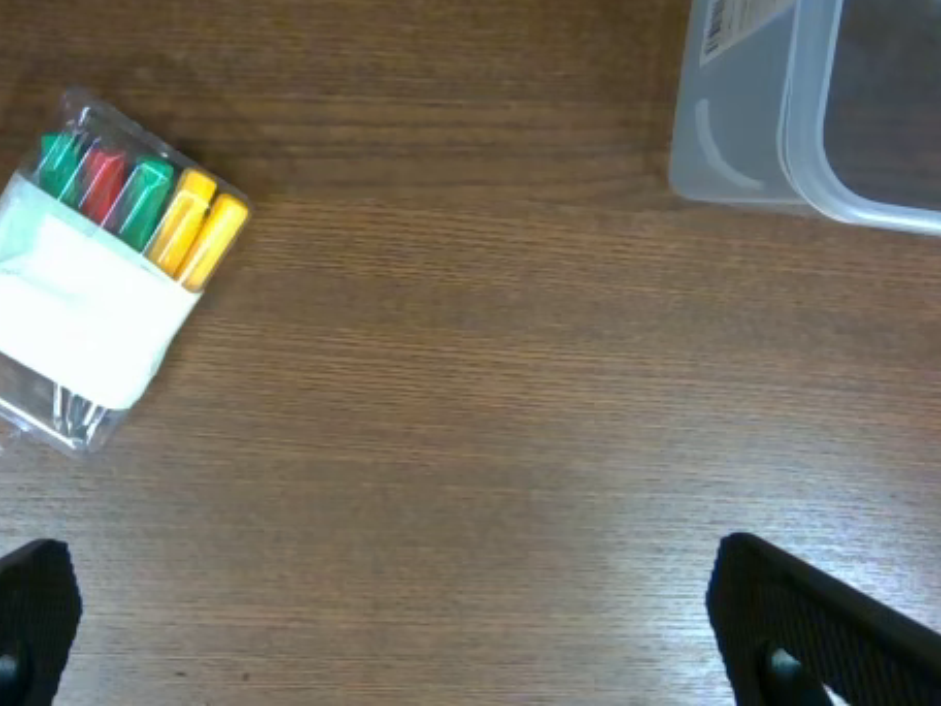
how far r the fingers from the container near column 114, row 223 Looks like 0.171 metres.
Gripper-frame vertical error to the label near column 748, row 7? It's 0.073 metres up.
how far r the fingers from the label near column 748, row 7 Looks like 0.195 metres.
